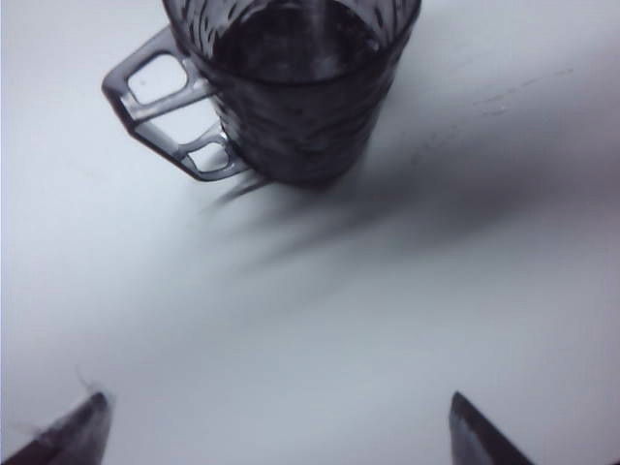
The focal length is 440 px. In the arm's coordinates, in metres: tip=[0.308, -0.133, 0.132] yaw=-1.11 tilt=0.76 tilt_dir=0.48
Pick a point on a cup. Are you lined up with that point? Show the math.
Cup: at (301, 87)
Spot straight below the gripper: (301, 377)
Gap right in the picture ≈ 0.002 m
Gap up in the picture ≈ 0.081 m
Picture right, in the arm's axes = (cos(yaw), sin(yaw)) = (cos(-1.11), sin(-1.11)) = (0.445, -0.896)
Picture up, in the arm's axes = (-sin(yaw), cos(yaw)) = (0.896, 0.445)
Move = gap right × picture right + gap up × picture up = 0.002 × (0.445, -0.896) + 0.081 × (0.896, 0.445) = (0.073, 0.034) m
Goal = tip + move = (0.308, -0.133) + (0.073, 0.034) = (0.381, -0.099) m
Length of the move = √(0.073² + 0.034²) = 0.081 m
Lined up (within 0.02 m)? 0.081 ≥ 0.02, so no
